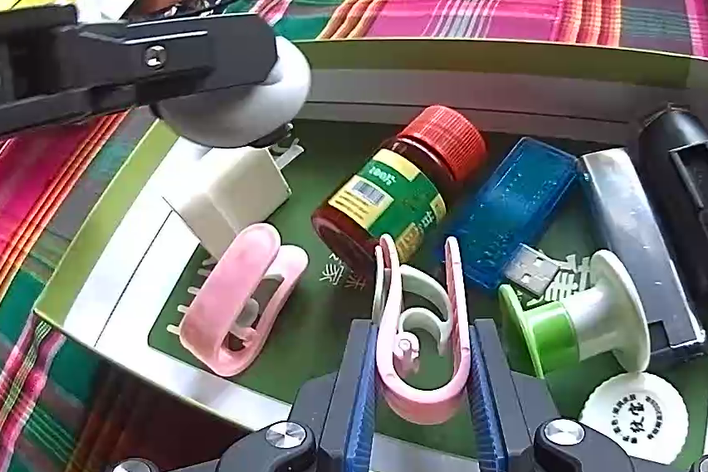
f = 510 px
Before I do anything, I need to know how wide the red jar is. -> around 28 mm
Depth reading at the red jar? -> around 151 mm
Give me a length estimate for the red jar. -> around 60 mm
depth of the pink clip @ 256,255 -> around 149 mm
